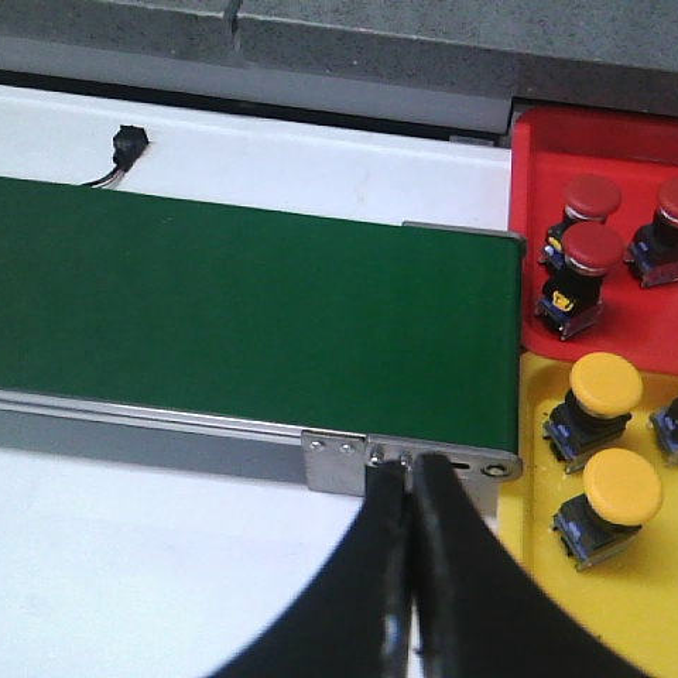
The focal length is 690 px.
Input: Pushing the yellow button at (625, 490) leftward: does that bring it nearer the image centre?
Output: yes
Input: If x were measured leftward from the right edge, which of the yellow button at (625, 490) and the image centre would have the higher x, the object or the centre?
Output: the centre
